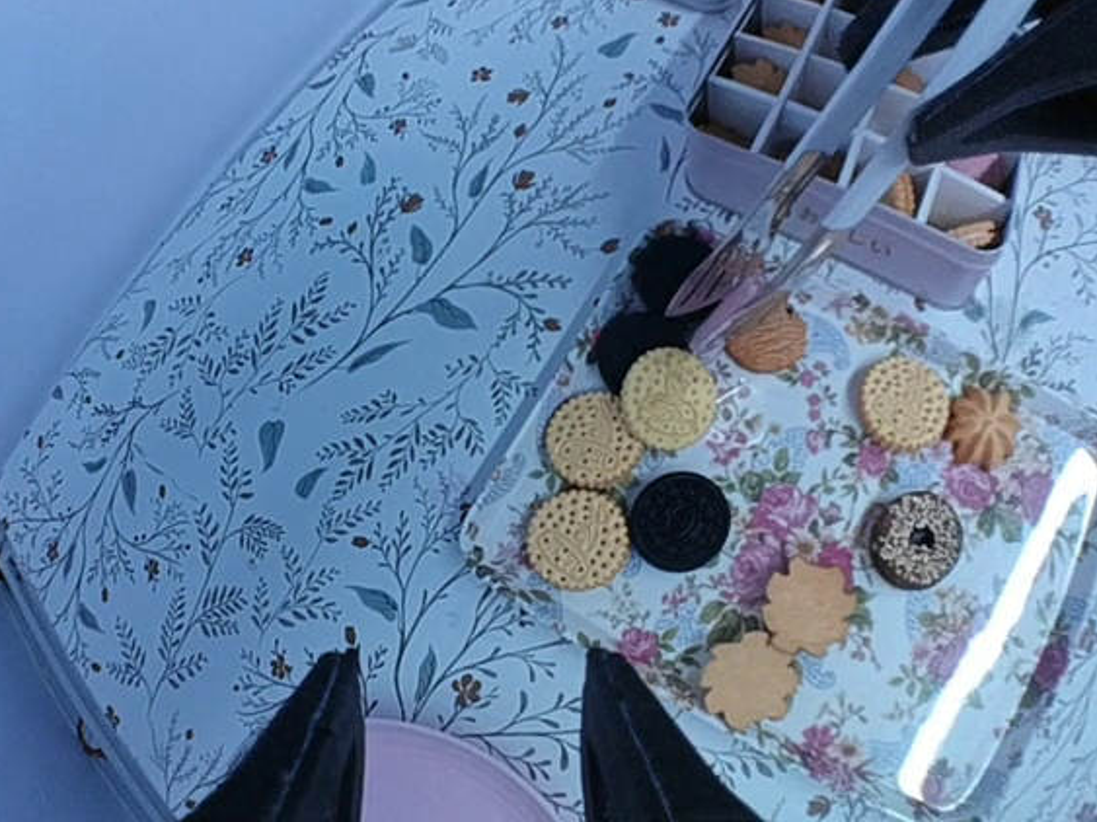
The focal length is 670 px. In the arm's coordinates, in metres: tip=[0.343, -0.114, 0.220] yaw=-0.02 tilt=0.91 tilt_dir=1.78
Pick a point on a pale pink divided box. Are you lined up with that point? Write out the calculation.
Pale pink divided box: at (914, 256)
Where the gripper would land if it went straight down: (607, 646)
Gap right in the picture ≈ 0.172 m
Gap up in the picture ≈ 0.162 m
Picture right, in the arm's axes = (cos(yaw), sin(yaw)) = (cos(-0.02), sin(-0.02)) = (1.000, -0.020)
Picture up, in the arm's axes = (-sin(yaw), cos(yaw)) = (0.020, 1.000)
Move = gap right × picture right + gap up × picture up = 0.172 × (1.000, -0.020) + 0.162 × (0.020, 1.000) = (0.175, 0.159) m
New position = tip + move = (0.343, -0.114) + (0.175, 0.159) = (0.518, 0.045) m
Length of the move = √(0.175² + 0.159²) = 0.236 m
Lined up (within 0.02 m)? 0.236 ≥ 0.02, so no
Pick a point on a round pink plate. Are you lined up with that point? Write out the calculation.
Round pink plate: at (425, 774)
Where the gripper would land if it went straight down: (607, 646)
Gap right in the picture ≈ -0.087 m
Gap up in the picture ≈ -0.063 m
Picture right, in the arm's axes = (cos(yaw), sin(yaw)) = (cos(-0.02), sin(-0.02)) = (1.000, -0.020)
Picture up, in the arm's axes = (-sin(yaw), cos(yaw)) = (0.020, 1.000)
Move = gap right × picture right + gap up × picture up = -0.087 × (1.000, -0.020) + (-0.063) × (0.020, 1.000) = (-0.088, -0.061) m
New position = tip + move = (0.343, -0.114) + (-0.088, -0.061) = (0.255, -0.175) m
Length of the move = √((-0.088)² + (-0.061)²) = 0.107 m
Lined up (within 0.02 m)? 0.107 ≥ 0.02, so no
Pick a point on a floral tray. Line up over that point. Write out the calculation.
Floral tray: at (901, 719)
Where the gripper would land if it went straight down: (607, 646)
Gap right in the picture ≈ 0.135 m
Gap up in the picture ≈ -0.050 m
Picture right, in the arm's axes = (cos(yaw), sin(yaw)) = (cos(-0.02), sin(-0.02)) = (1.000, -0.020)
Picture up, in the arm's axes = (-sin(yaw), cos(yaw)) = (0.020, 1.000)
Move = gap right × picture right + gap up × picture up = 0.135 × (1.000, -0.020) + (-0.050) × (0.020, 1.000) = (0.134, -0.053) m
New position = tip + move = (0.343, -0.114) + (0.134, -0.053) = (0.477, -0.167) m
Length of the move = √(0.134² + (-0.053)²) = 0.144 m
Lined up before the move (within 0.02 m)? 0.144 ≥ 0.02, so no
